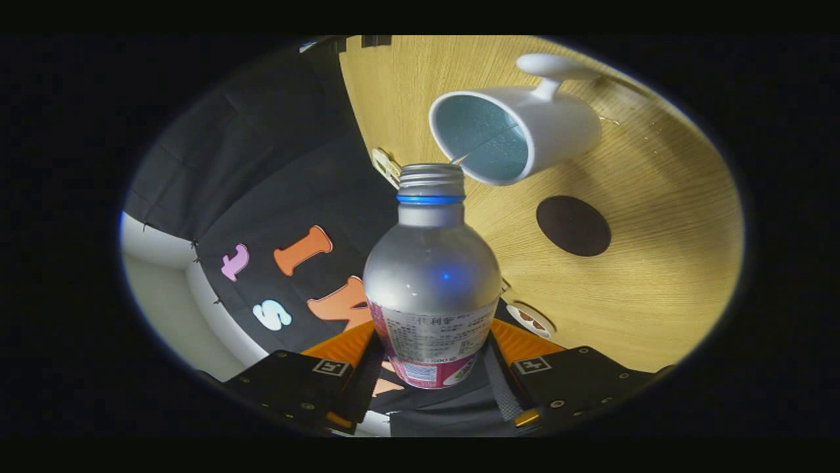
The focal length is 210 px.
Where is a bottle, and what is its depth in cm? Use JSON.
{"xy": [433, 276], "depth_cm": 7.6}
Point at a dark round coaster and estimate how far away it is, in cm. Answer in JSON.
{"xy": [558, 222], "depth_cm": 15.6}
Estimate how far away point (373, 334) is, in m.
0.114
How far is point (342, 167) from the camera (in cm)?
63.5
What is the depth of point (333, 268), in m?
0.644
